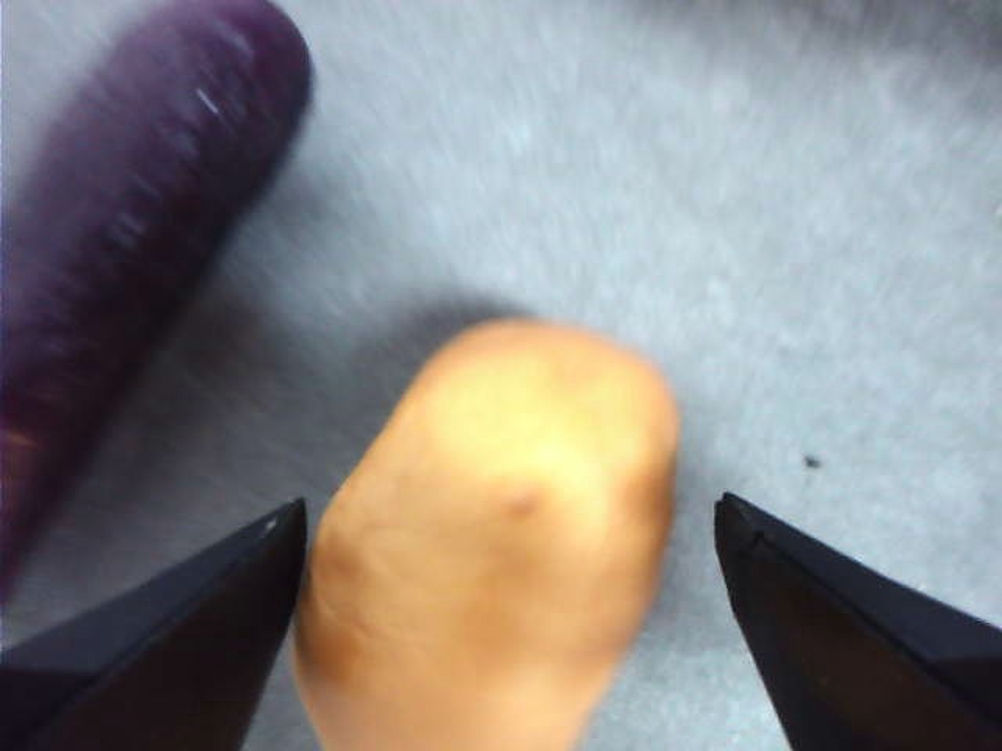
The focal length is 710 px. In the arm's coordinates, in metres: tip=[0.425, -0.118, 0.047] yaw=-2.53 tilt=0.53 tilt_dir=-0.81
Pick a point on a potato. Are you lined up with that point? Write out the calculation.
Potato: pixel (493, 518)
Spot straight below the gripper: (512, 520)
Gap right in the image ≈ 0.000 m
Gap up in the image ≈ 0.001 m
Image right, in the arm's axes = (cos(yaw), sin(yaw)) = (cos(-2.53), sin(-2.53)) = (-0.819, -0.574)
Image up, in the arm's axes = (-sin(yaw), cos(yaw)) = (0.574, -0.819)
Move = gap right * image right + gap up * image up = 0.000 * (-0.819, -0.574) + 0.001 * (0.574, -0.819) = (0.001, -0.001) m
Goal = tip + move = (0.425, -0.118) + (0.001, -0.001) = (0.426, -0.119) m
Length of the move = sqrt(0.001^2 + (-0.001)^2) = 0.001 m
Lined up (within 0.02 m)? 0.001 < 0.02, so yes
